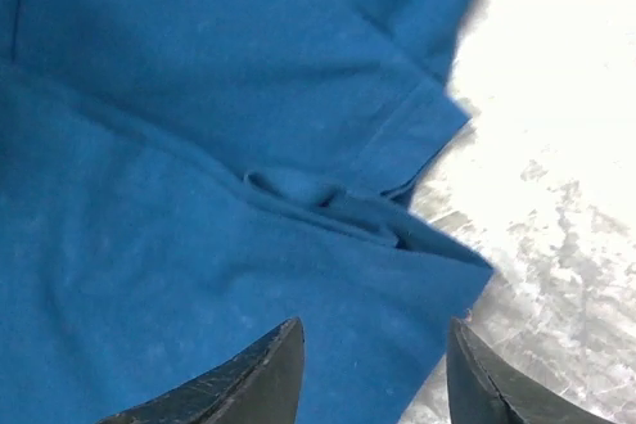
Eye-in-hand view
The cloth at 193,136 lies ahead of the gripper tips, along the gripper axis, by 103 millimetres.
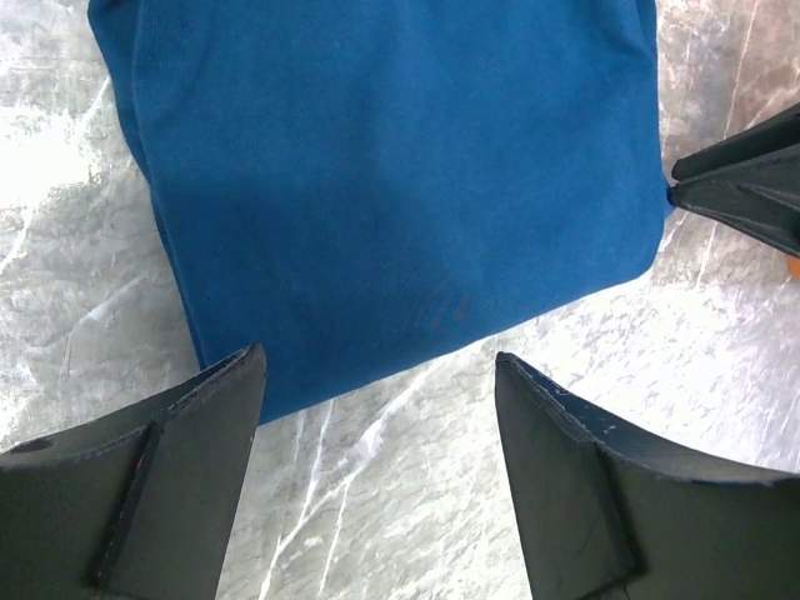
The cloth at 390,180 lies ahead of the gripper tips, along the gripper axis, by 84 millimetres.
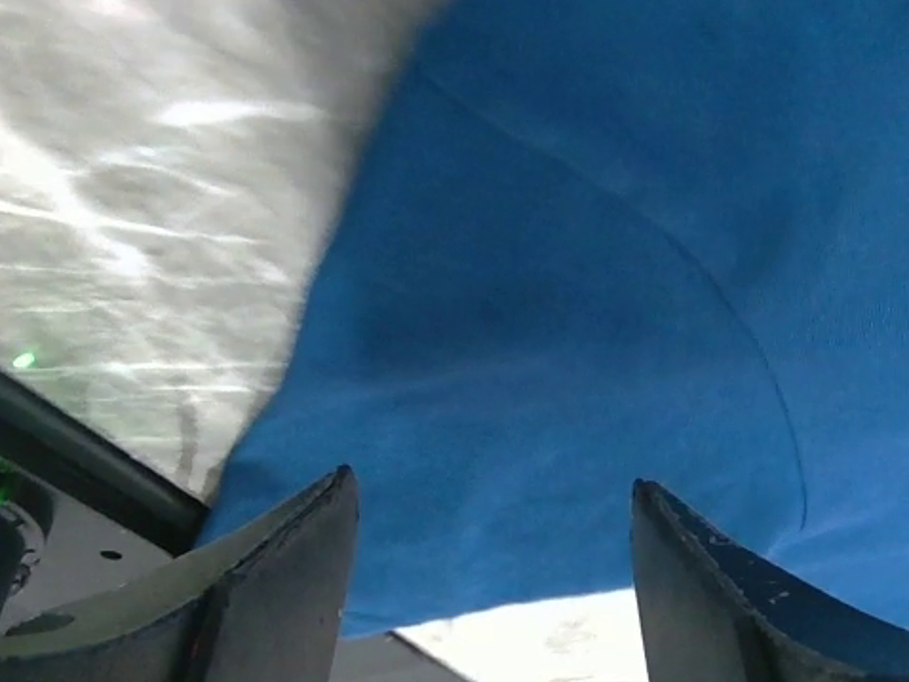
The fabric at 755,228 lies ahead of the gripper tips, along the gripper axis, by 38 millimetres.
